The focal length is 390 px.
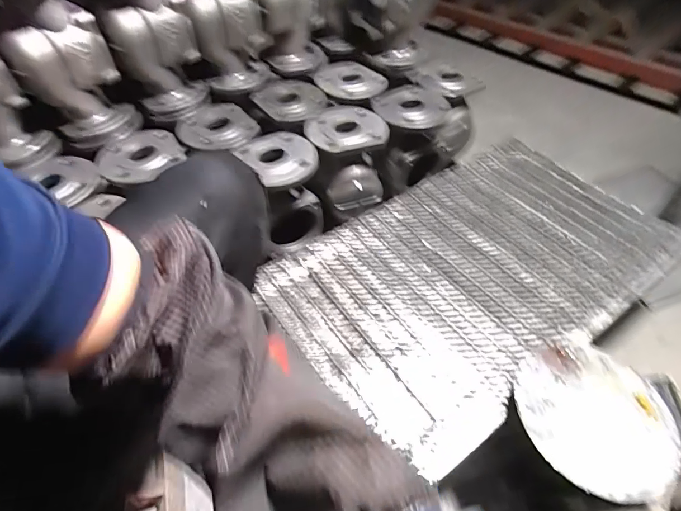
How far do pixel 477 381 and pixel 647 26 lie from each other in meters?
1.642

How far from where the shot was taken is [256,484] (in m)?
0.203

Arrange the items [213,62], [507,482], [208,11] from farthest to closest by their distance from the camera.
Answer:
[213,62] → [208,11] → [507,482]

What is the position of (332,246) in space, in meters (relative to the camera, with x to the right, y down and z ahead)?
(-0.013, -0.015, 0.676)

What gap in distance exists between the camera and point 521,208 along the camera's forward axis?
72.6cm

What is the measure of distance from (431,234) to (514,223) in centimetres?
14.9

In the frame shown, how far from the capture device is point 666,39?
1278mm

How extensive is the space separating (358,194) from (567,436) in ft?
1.807

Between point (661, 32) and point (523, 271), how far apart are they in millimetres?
1228

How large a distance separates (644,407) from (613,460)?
0.082 metres

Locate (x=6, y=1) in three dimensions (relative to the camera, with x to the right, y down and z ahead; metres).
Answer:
(-0.493, -0.375, 0.583)

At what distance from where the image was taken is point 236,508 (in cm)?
19.9

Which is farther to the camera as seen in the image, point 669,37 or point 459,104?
point 669,37

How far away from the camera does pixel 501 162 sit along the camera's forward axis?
0.804 metres

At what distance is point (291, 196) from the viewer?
75.3 centimetres

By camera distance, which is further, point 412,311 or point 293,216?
point 293,216

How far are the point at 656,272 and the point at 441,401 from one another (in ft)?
1.365

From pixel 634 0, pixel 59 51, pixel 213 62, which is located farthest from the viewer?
pixel 634 0

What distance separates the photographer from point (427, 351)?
55.2 centimetres

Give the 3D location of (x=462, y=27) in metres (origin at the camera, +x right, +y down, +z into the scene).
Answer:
(0.438, -0.817, 1.414)

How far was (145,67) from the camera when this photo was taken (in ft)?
2.535

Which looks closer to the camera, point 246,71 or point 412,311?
point 412,311

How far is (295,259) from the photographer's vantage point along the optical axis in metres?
0.658
